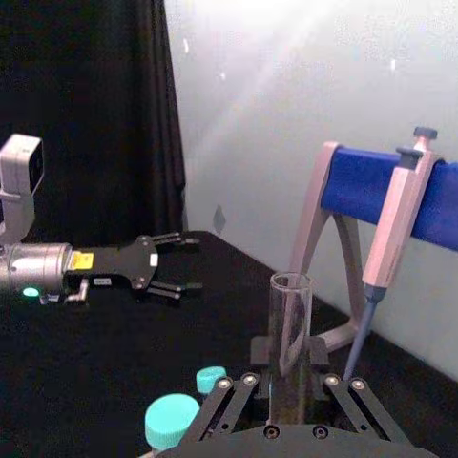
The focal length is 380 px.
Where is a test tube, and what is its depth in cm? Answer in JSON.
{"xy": [297, 295], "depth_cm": 13.8}
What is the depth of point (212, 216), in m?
0.951
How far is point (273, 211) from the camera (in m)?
0.723
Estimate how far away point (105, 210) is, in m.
1.007
